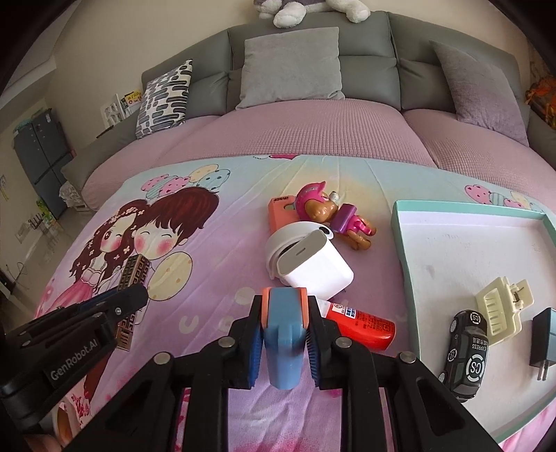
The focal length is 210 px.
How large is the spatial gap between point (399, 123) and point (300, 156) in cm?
34.2

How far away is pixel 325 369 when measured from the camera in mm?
66

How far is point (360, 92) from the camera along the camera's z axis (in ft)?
2.033

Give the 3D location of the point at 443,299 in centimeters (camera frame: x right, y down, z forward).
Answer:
(13.7, 4.5, 13.9)

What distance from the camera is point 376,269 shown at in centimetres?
17.8

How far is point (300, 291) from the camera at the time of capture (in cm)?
10.8

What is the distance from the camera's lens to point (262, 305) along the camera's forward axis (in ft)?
0.335

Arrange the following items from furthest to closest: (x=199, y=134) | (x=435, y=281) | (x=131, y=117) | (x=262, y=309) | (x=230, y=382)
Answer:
(x=131, y=117), (x=199, y=134), (x=435, y=281), (x=262, y=309), (x=230, y=382)

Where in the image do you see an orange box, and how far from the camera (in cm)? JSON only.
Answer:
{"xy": [279, 212], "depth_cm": 22.0}

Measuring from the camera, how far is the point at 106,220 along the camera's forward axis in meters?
0.320

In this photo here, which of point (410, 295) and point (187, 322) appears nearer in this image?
point (410, 295)

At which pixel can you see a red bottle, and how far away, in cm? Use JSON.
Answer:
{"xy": [361, 325], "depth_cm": 12.7}

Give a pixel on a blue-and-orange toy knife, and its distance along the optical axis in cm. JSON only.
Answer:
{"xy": [283, 333], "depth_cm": 8.7}

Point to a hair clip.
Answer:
(500, 306)

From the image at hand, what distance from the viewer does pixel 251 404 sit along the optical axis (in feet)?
0.402

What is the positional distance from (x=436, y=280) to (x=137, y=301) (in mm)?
245

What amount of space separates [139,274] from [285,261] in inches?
4.74

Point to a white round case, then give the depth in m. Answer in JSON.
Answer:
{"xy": [281, 243], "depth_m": 0.164}

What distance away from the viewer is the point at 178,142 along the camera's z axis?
645 millimetres

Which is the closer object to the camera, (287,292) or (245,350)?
(245,350)

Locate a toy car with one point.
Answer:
(466, 351)

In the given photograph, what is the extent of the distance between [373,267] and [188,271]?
0.186 m

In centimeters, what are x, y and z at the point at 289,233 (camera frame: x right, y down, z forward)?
(0.6, -0.9, 16.6)
